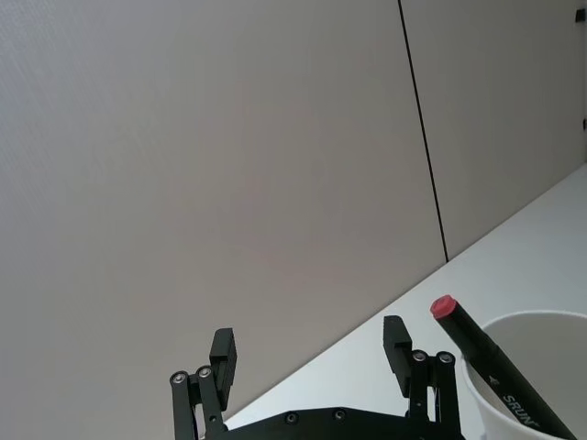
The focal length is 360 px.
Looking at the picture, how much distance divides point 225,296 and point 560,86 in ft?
2.108

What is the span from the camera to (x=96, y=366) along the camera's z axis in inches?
11.22

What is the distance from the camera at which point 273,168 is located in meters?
0.346

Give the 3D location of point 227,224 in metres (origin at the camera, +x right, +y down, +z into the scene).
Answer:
(-0.062, 0.009, 0.328)

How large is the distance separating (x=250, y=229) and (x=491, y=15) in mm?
443

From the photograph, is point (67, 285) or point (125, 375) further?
point (125, 375)

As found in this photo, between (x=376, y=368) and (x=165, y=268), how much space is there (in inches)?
8.93

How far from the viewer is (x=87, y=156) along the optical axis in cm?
26.6

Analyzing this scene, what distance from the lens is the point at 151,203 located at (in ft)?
0.960

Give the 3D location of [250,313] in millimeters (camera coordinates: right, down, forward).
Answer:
(-43, 97, 351)

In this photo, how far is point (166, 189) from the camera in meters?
0.297

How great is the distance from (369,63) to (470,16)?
19.1cm

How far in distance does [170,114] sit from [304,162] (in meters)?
0.135

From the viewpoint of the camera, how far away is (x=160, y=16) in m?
0.278

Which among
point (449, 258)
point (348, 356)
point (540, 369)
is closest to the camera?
point (540, 369)

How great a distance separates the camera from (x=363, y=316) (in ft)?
1.409

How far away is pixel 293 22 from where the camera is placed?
337 millimetres

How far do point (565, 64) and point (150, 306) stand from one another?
722 mm

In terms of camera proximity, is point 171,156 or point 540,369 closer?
point 540,369

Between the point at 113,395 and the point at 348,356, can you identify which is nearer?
the point at 113,395

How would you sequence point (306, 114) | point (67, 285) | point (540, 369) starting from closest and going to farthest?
point (540, 369)
point (67, 285)
point (306, 114)

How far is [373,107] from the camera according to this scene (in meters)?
0.400

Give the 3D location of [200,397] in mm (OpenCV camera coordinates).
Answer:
(-39, 76, 149)
